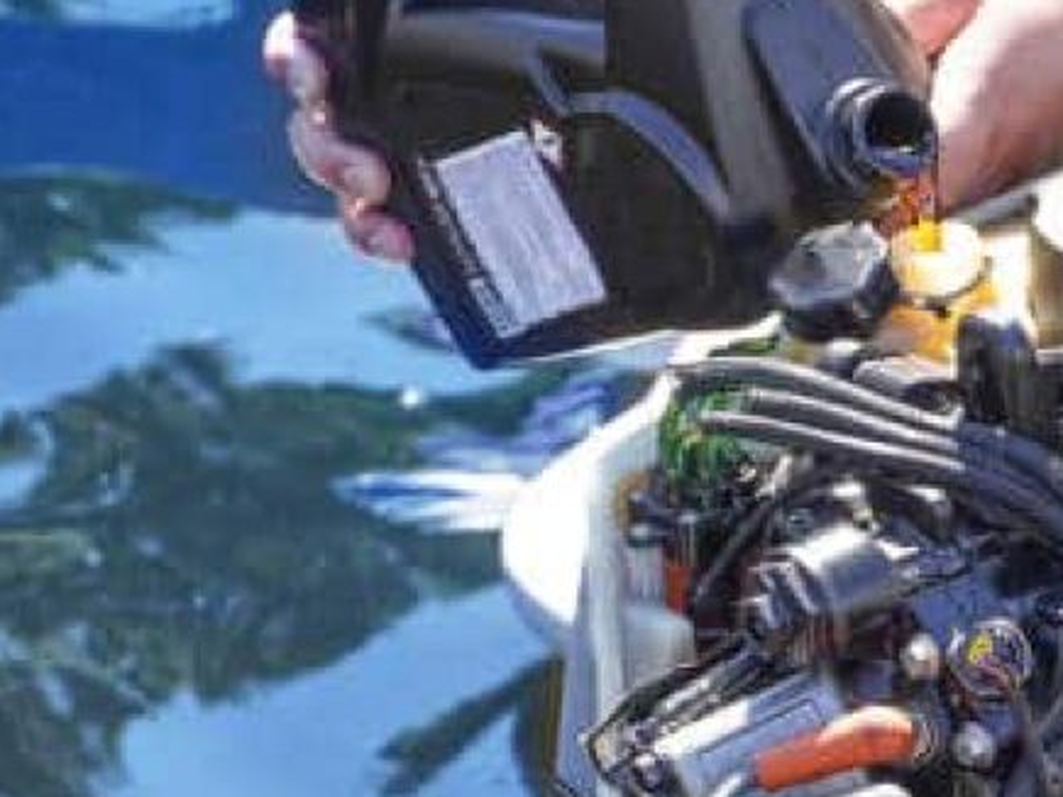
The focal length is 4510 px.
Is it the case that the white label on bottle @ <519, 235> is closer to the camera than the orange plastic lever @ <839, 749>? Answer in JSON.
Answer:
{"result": false}
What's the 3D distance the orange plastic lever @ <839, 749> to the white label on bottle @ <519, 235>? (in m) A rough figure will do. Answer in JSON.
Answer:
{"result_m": 0.4}
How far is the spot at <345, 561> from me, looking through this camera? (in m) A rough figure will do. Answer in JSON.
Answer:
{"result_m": 2.8}
